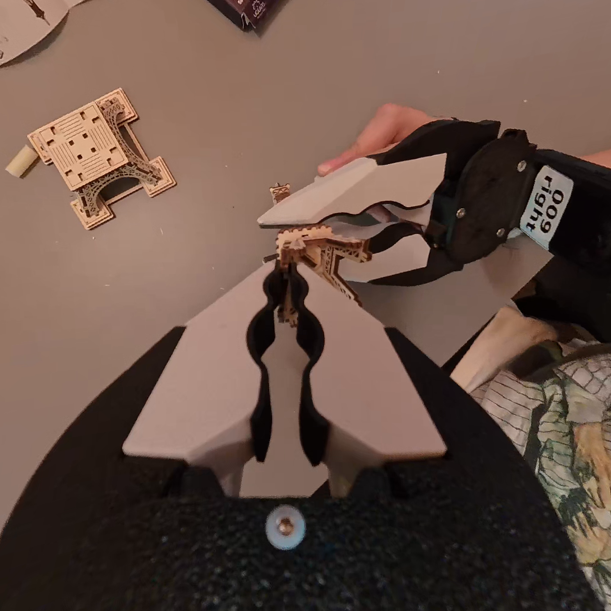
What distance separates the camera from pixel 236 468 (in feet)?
0.235

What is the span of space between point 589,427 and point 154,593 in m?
0.375

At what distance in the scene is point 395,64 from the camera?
0.293 m

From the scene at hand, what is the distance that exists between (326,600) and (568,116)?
1.420 ft

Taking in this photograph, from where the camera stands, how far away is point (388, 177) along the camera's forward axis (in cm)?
16.9

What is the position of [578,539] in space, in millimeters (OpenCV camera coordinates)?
(210, 181, 272)

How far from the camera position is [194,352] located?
0.282ft

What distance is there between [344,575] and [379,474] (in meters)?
0.018

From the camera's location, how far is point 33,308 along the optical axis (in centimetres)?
26.9

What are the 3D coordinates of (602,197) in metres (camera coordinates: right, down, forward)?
(0.134, -0.049, 0.158)

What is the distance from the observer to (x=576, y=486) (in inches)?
11.26

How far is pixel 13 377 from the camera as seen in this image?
0.273 m

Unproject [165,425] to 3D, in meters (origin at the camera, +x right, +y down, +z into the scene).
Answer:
(-0.030, 0.025, 0.068)

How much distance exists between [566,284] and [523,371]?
0.111 meters

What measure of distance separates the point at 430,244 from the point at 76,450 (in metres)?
0.202

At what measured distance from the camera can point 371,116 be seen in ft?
0.970

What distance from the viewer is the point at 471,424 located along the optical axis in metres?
0.072
